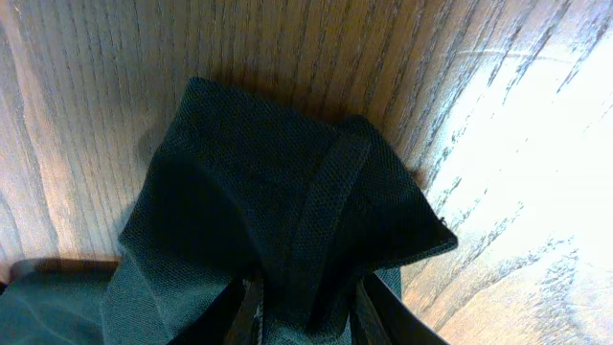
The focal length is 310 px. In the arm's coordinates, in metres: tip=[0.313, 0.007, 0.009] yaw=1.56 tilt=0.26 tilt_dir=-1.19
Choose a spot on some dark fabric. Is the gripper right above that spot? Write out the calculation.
Dark fabric: pixel (282, 196)
Going straight down, the gripper lands at: (302, 285)
Offset right in the image ≈ -0.008 m
Offset up in the image ≈ 0.027 m
Image right, in the arm's axes = (cos(yaw), sin(yaw)) = (cos(1.56), sin(1.56)) = (0.011, 1.000)
Image up, in the arm's axes = (-sin(yaw), cos(yaw)) = (-1.000, 0.011)
Move = offset right × image right + offset up × image up = -0.008 × (0.011, 1.000) + 0.027 × (-1.000, 0.011) = (-0.027, -0.008) m
Goal = tip + move = (0.313, 0.007) + (-0.027, -0.008) = (0.286, -0.001) m
Distance to move = √((-0.027)² + (-0.008)²) = 0.028 m
Lined up (within 0.02 m)? 0.028 ≥ 0.02, so no
